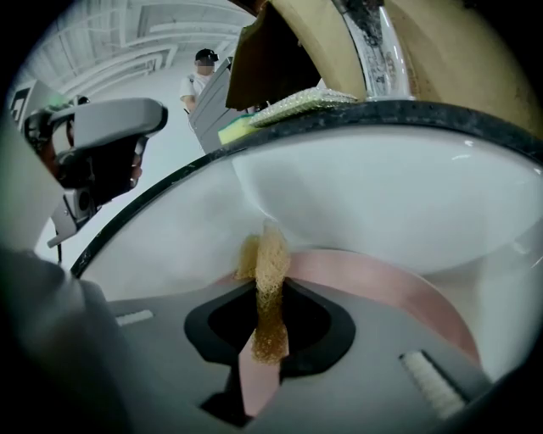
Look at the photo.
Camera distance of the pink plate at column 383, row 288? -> approximately 0.089 m
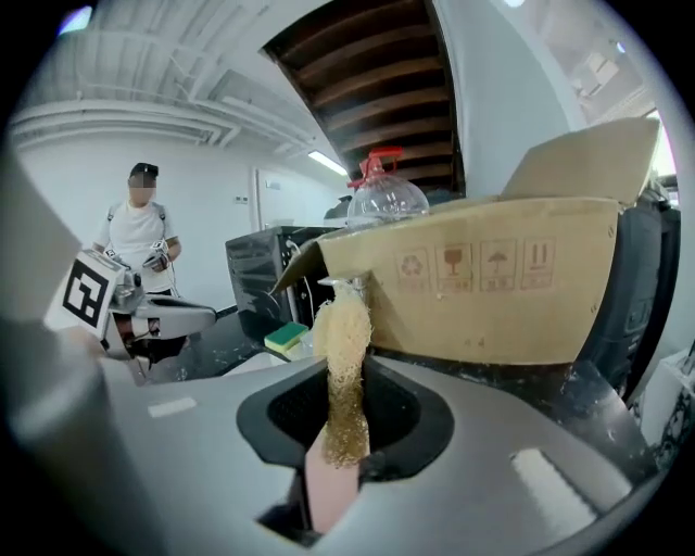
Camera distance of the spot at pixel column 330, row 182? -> approximately 3.529 m
